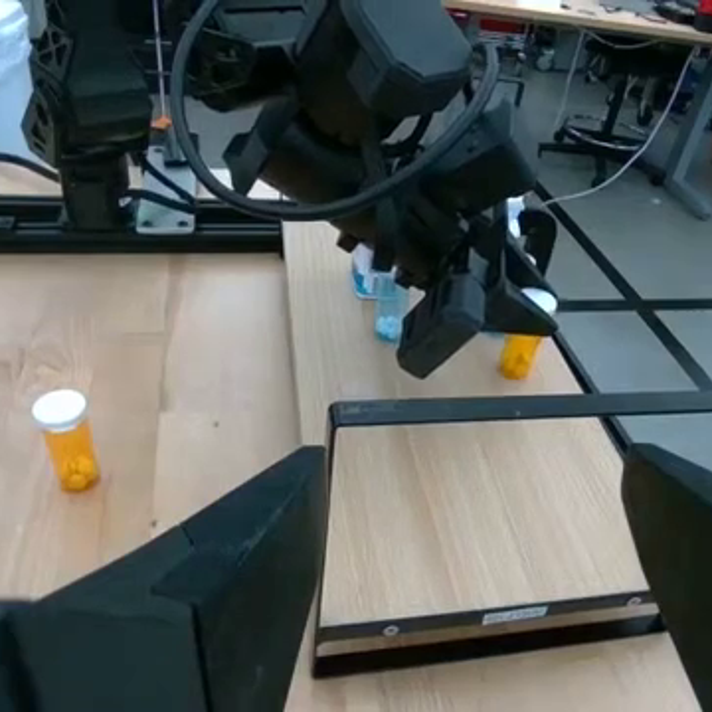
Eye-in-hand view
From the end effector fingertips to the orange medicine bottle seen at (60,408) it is 310 mm.
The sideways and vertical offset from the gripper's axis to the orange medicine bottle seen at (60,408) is 202 mm left and 91 mm down.
